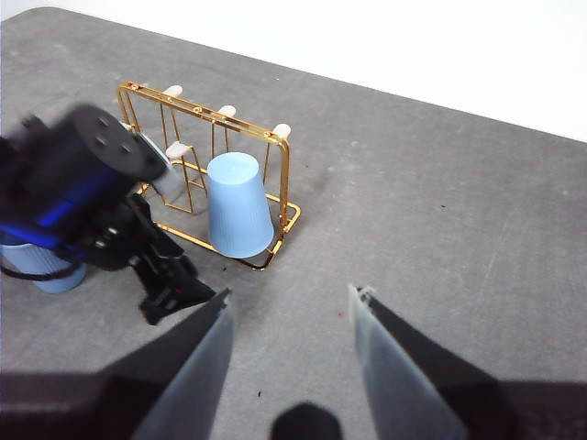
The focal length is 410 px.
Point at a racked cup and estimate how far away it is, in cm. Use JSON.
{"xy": [239, 206], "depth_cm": 44.5}
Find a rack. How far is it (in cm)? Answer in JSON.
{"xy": [148, 92], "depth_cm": 50.9}
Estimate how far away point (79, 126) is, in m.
0.268
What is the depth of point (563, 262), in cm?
57.8
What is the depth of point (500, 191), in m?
0.663
